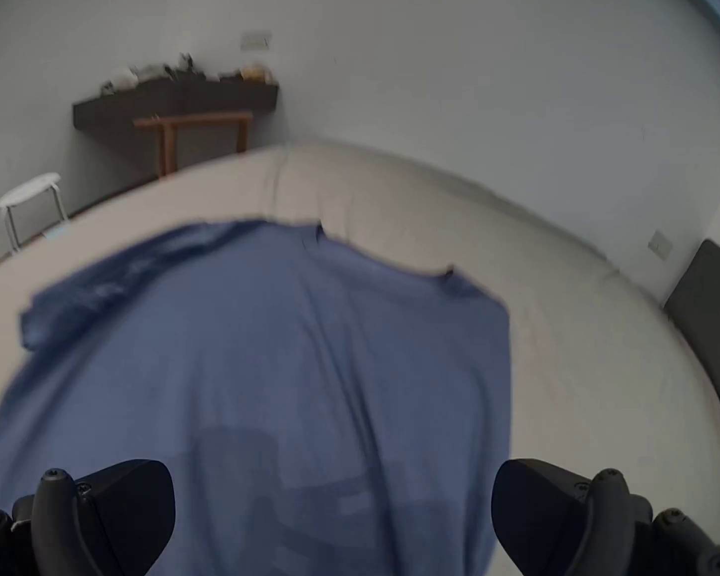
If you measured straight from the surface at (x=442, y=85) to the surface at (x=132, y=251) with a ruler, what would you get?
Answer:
approximately 122.1 centimetres
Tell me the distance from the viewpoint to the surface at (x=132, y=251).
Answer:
approximately 24.0 centimetres
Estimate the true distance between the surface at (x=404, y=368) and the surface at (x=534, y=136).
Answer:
approximately 121.6 centimetres
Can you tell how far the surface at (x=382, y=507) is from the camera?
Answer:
approximately 13.8 centimetres
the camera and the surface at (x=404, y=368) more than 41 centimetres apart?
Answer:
no
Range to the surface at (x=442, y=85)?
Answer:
approximately 95.9 centimetres
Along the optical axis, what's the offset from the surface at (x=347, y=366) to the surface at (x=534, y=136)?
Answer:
approximately 72.2 centimetres
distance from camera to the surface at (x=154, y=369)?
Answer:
approximately 17.2 centimetres
